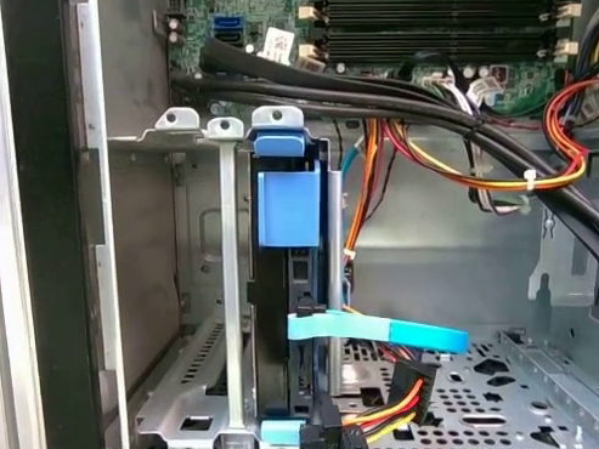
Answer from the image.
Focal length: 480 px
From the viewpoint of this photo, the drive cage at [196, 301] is 33.1 centimeters away.
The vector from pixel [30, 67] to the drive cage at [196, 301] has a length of 21.0 centimeters.
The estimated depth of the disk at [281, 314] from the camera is 17.7 centimeters.
